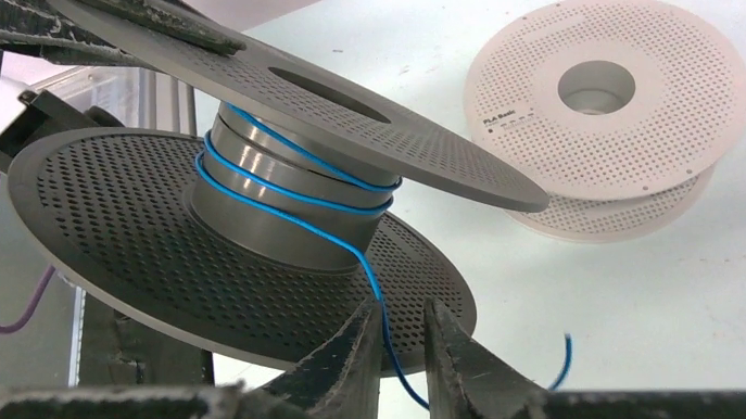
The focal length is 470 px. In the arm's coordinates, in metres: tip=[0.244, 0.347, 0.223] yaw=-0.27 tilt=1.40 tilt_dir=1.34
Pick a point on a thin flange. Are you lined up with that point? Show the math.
Thin flange: pixel (101, 181)
Where the gripper would land if lowered vertically: (413, 326)
Offset right in the image ≈ -0.106 m
Offset up in the image ≈ 0.046 m
Image right, in the arm's axes = (cos(yaw), sin(yaw)) = (cos(-0.27), sin(-0.27)) = (0.964, -0.267)
Image up, in the arm's axes = (-sin(yaw), cos(yaw)) = (0.267, 0.964)
Move = offset right × image right + offset up × image up = -0.106 × (0.964, -0.267) + 0.046 × (0.267, 0.964) = (-0.090, 0.073) m
New position = tip + move = (0.244, 0.347) + (-0.090, 0.073) = (0.154, 0.420) m
Length of the move = √((-0.090)² + 0.073²) = 0.116 m
Lined up (within 0.02 m)? 0.116 ≥ 0.02, so no
